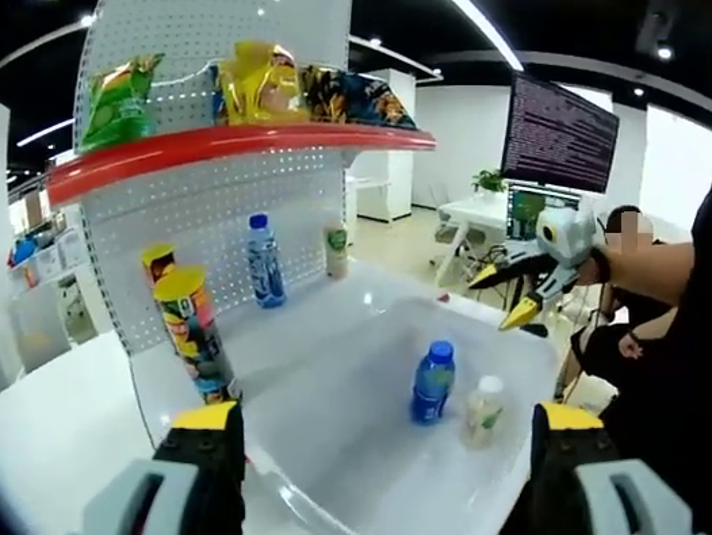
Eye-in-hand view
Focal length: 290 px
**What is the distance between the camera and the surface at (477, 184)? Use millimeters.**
About 2827 mm from the camera.

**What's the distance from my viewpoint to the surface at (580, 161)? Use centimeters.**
The camera is 75.2 cm from the surface at (580, 161).

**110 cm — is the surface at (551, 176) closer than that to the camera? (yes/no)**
yes

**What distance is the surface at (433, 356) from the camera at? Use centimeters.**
Looks like 42.5 cm.

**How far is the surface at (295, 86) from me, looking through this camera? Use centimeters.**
It's about 37.5 cm away.

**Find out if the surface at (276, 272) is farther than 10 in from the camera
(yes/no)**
yes

